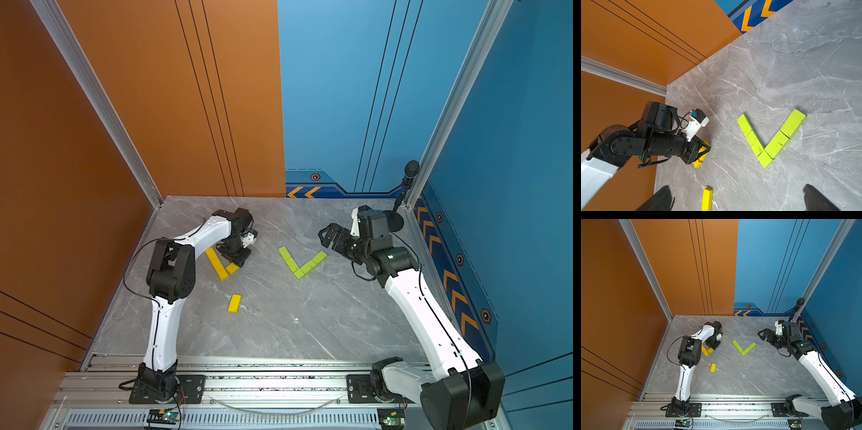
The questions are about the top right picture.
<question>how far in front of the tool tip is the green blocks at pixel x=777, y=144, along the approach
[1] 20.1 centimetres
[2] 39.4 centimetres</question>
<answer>[1] 20.1 centimetres</answer>
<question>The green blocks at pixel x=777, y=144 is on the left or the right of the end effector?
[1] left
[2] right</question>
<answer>[2] right</answer>
